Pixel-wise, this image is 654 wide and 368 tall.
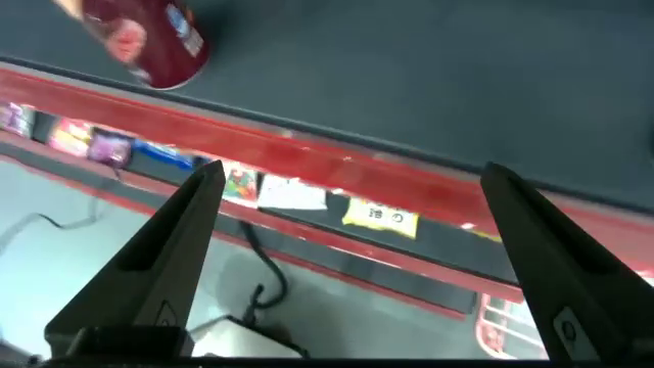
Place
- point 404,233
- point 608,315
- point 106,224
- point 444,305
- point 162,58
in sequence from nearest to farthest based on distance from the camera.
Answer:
point 608,315 < point 162,58 < point 404,233 < point 444,305 < point 106,224

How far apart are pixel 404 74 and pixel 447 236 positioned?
0.430 m

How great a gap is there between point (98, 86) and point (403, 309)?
0.965 m

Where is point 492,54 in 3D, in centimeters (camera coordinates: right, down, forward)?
(11.3, -8.9, 22.0)

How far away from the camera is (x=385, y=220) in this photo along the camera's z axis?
588 mm

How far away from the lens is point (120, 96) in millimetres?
257

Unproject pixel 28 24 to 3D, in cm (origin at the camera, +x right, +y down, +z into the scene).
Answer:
(-26.8, -14.9, 30.1)

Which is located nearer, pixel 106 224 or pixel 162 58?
pixel 162 58

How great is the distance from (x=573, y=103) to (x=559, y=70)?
0.026 meters

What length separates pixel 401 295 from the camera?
3.080 feet

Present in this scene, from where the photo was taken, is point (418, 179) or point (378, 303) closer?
point (418, 179)

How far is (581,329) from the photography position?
74 millimetres

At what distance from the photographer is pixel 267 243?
1.025 m

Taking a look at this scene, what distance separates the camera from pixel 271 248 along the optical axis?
1.020m

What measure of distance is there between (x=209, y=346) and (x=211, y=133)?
90.8 centimetres

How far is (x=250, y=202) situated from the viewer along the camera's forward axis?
650 mm

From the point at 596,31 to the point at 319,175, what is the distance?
207 mm

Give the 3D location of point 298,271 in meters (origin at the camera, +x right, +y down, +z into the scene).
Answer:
(-0.080, 0.274, 1.086)

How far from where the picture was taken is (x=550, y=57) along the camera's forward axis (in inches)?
8.43

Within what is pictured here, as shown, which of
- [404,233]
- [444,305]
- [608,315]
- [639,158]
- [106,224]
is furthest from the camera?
[106,224]

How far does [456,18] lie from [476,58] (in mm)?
37

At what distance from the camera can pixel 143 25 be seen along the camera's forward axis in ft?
0.645
